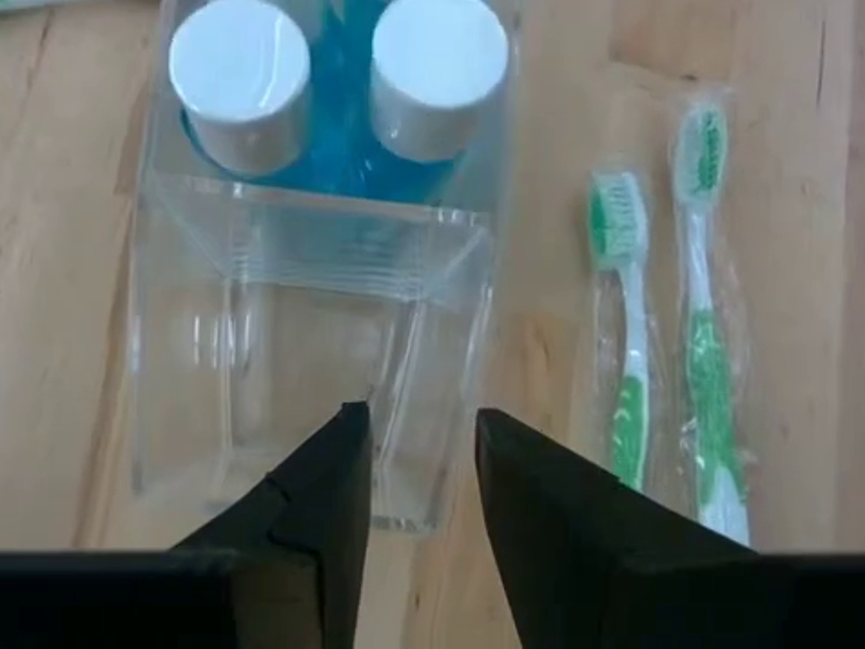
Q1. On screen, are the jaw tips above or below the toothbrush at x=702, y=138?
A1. below

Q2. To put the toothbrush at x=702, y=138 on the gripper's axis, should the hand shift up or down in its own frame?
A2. up

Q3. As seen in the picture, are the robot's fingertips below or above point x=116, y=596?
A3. above

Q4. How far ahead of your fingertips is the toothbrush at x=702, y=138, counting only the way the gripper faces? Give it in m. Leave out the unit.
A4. 0.119

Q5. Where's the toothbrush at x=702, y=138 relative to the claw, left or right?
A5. right

